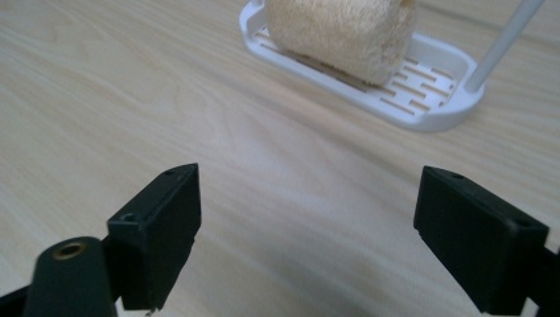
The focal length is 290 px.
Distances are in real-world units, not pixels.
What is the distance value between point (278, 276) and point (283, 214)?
0.029m

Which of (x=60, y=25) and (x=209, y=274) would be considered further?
(x=60, y=25)

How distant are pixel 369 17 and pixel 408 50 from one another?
6.7cm

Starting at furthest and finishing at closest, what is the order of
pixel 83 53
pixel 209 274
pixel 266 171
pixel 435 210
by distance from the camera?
pixel 83 53
pixel 266 171
pixel 209 274
pixel 435 210

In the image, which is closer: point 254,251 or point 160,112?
point 254,251

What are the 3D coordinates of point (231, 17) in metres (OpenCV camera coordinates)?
(-0.038, -0.113, 0.230)

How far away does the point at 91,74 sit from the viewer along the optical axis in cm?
20.2

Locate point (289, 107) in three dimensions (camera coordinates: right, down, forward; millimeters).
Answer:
(6, -31, 179)

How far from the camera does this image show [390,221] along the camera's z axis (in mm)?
139

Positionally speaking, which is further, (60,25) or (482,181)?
(60,25)

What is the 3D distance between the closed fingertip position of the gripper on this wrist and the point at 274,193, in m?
0.041

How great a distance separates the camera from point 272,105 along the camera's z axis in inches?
7.10

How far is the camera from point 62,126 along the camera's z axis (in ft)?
0.588

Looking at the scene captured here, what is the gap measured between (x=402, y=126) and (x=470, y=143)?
0.125 ft

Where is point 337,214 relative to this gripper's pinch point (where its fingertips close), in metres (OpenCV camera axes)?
(0.020, 0.021, 0.030)

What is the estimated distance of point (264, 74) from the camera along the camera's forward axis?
7.68 inches

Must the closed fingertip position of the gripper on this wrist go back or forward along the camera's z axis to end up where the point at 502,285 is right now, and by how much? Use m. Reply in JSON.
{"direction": "back", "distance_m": 0.047}

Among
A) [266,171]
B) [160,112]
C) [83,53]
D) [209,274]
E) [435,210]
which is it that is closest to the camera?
[435,210]

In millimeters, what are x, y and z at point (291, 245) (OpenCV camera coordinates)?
(6, 41, 135)

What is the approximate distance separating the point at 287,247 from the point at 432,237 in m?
0.066

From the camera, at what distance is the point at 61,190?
15.6cm

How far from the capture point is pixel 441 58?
7.24 inches

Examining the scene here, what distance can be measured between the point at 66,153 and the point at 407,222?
0.193m

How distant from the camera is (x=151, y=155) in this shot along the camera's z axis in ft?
0.542

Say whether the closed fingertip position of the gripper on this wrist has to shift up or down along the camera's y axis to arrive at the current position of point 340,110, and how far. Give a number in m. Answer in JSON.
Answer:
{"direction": "up", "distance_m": 0.036}

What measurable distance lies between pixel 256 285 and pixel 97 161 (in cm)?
11.6

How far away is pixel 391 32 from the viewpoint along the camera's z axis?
0.508 feet
